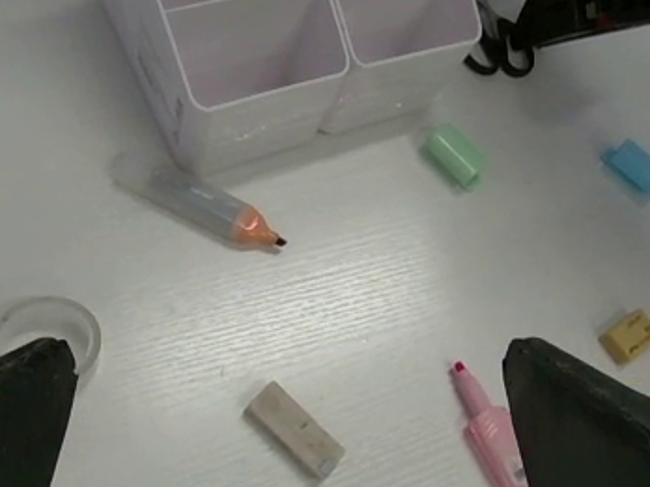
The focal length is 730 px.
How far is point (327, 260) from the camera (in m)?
0.428
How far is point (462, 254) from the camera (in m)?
0.455
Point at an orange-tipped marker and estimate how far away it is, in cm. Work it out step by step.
Pixel: (163, 185)
Opposite edges: (116, 159), (282, 245)
Span in pixels = sqrt((282 - 116)^2 + (245 - 159)^2) = 187 px
Real span ≈ 10.7 cm
Depth = focal length * real span / span in pixels = 730 * 10.7 / 187 = 41.8 cm
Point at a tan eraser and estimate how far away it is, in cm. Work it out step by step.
Pixel: (279, 415)
Opposite edges: (257, 395), (331, 469)
Span in pixels = sqrt((331 - 257)^2 + (469 - 395)^2) = 105 px
Real span ≈ 5.3 cm
Depth = focal length * real span / span in pixels = 730 * 5.3 / 105 = 36.8 cm
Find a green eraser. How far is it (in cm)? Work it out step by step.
Pixel: (449, 144)
Opposite edges: (432, 131), (479, 177)
Span in pixels = sqrt((479 - 432)^2 + (177 - 131)^2) = 66 px
Real span ≈ 4.2 cm
Depth = focal length * real span / span in pixels = 730 * 4.2 / 66 = 46.5 cm
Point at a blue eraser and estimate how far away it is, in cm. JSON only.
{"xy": [632, 163], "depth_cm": 50.4}
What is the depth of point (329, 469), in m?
0.371
